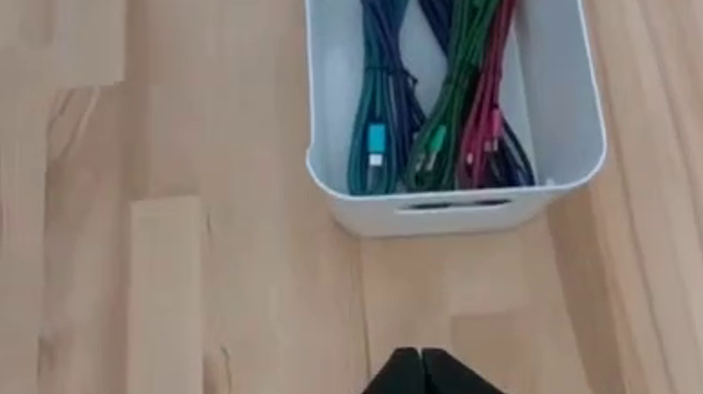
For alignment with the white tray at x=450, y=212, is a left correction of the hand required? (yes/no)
No
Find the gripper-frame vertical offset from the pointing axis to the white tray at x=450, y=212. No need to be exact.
1 in down
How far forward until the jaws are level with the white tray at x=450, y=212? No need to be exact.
About 8 in
